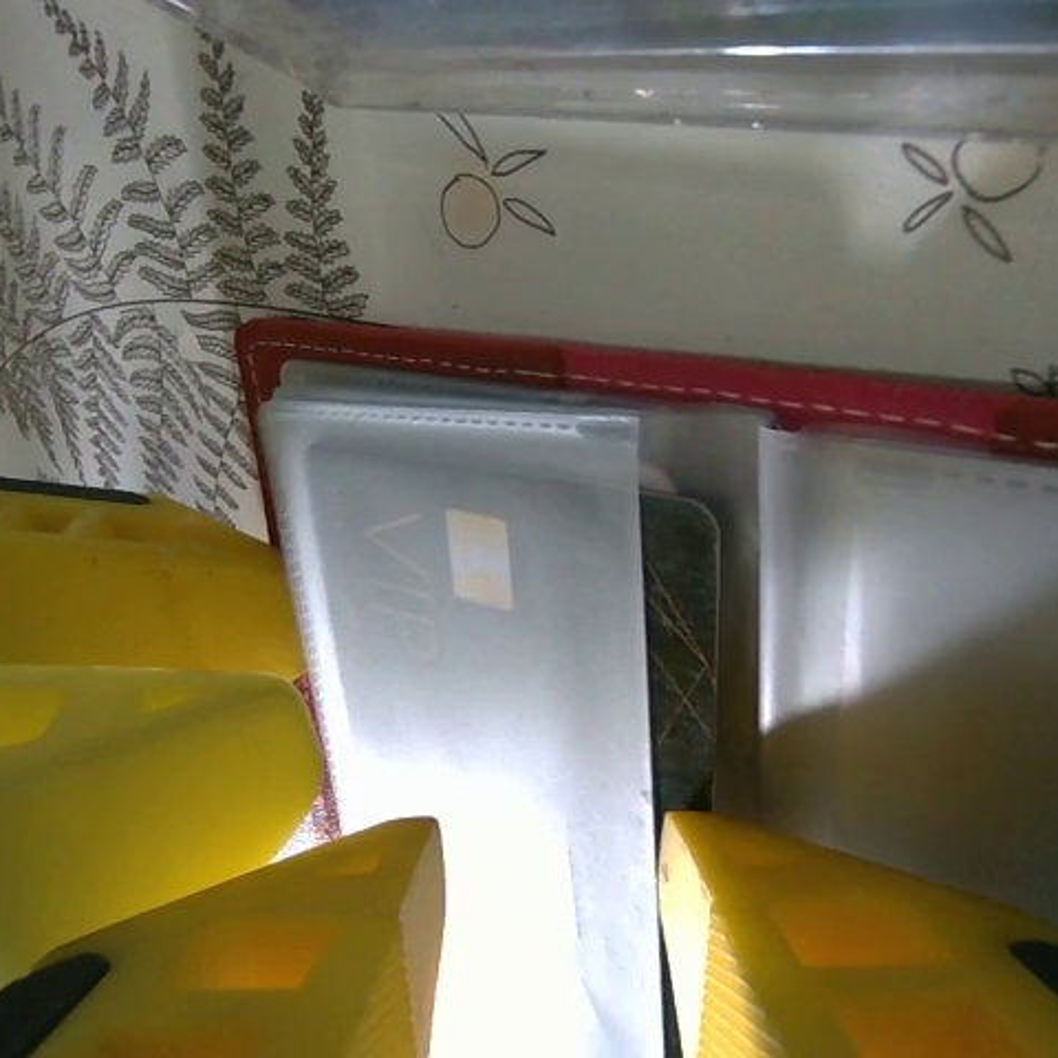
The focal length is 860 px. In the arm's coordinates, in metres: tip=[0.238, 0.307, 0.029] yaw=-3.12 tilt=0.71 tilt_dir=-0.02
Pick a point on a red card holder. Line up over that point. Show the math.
Red card holder: at (893, 408)
Where the gripper would land: (605, 812)
Gap right in the picture ≈ 0.023 m
Gap up in the picture ≈ 0.051 m
Picture right, in the arm's axes = (cos(yaw), sin(yaw)) = (cos(-3.12), sin(-3.12)) = (-1.000, -0.022)
Picture up, in the arm's axes = (-sin(yaw), cos(yaw)) = (0.022, -1.000)
Move = gap right × picture right + gap up × picture up = 0.023 × (-1.000, -0.022) + 0.051 × (0.022, -1.000) = (-0.022, -0.052) m
Target = tip + move = (0.238, 0.307) + (-0.022, -0.052) = (0.216, 0.255) m
Distance to move = √((-0.022)² + (-0.052)²) = 0.056 m
Already lined up (within 0.02 m)? 0.056 ≥ 0.02, so no
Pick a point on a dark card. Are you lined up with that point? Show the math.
Dark card: at (679, 618)
Where the gripper would land: (605, 812)
Gap right in the picture ≈ 0.008 m
Gap up in the picture ≈ 0.028 m
Picture right, in the arm's axes = (cos(yaw), sin(yaw)) = (cos(-3.12), sin(-3.12)) = (-1.000, -0.022)
Picture up, in the arm's axes = (-sin(yaw), cos(yaw)) = (0.022, -1.000)
Move = gap right × picture right + gap up × picture up = 0.008 × (-1.000, -0.022) + 0.028 × (0.022, -1.000) = (-0.007, -0.028) m
Target = tip + move = (0.238, 0.307) + (-0.007, -0.028) = (0.231, 0.279) m
Distance to move = √((-0.007)² + (-0.028)²) = 0.029 m
Lined up (within 0.02 m)? 0.029 ≥ 0.02, so no
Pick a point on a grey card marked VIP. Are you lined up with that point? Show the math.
Grey card marked VIP: at (452, 596)
Where the gripper would land: (605, 812)
Gap right in the picture ≈ -0.022 m
Gap up in the picture ≈ 0.022 m
Picture right, in the arm's axes = (cos(yaw), sin(yaw)) = (cos(-3.12), sin(-3.12)) = (-1.000, -0.022)
Picture up, in the arm's axes = (-sin(yaw), cos(yaw)) = (0.022, -1.000)
Move = gap right × picture right + gap up × picture up = -0.022 × (-1.000, -0.022) + 0.022 × (0.022, -1.000) = (0.022, -0.022) m
Target = tip + move = (0.238, 0.307) + (0.022, -0.022) = (0.260, 0.285) m
Distance to move = √(0.022² + (-0.022)²) = 0.031 m
Lined up (within 0.02 m)? 0.031 ≥ 0.02, so no
